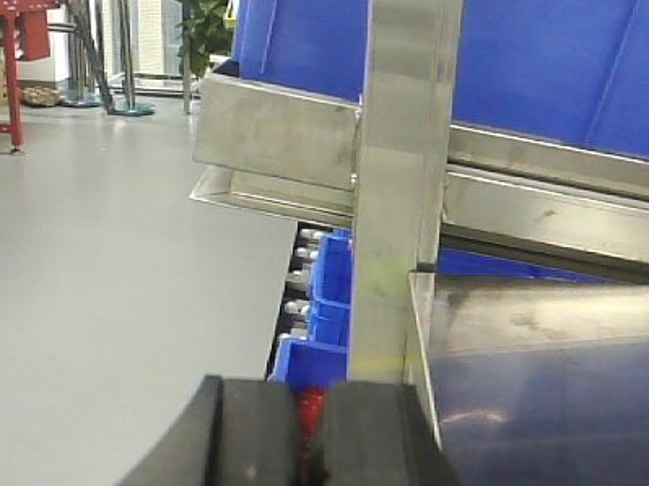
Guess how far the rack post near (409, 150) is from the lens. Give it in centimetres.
Approx. 57.6 centimetres.

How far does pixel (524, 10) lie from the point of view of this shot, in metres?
Approx. 0.702 metres.

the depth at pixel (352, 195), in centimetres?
Approx. 62.6 centimetres.

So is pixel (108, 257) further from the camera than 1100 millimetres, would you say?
Yes.

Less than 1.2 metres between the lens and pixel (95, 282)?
No.

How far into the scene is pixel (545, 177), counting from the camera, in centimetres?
Approx. 52.2 centimetres.

